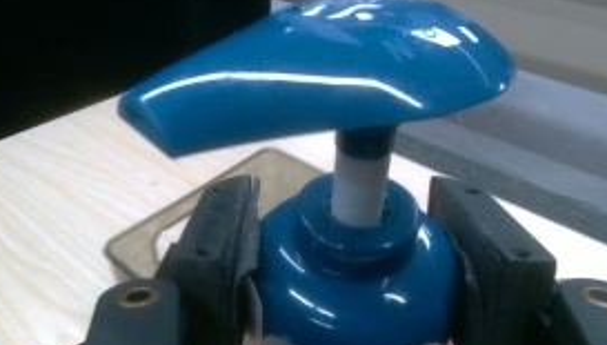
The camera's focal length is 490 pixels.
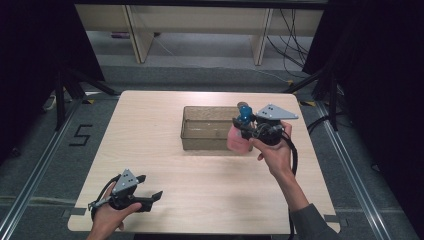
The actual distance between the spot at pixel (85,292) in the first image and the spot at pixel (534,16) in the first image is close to 146 centimeters.
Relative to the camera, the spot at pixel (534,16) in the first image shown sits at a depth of 143 centimeters.
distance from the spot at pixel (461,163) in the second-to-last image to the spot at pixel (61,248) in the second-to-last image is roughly 150 centimeters
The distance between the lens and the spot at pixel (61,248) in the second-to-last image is 39 centimeters.
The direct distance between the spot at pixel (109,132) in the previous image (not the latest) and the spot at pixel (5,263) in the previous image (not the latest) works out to 20 centimeters.
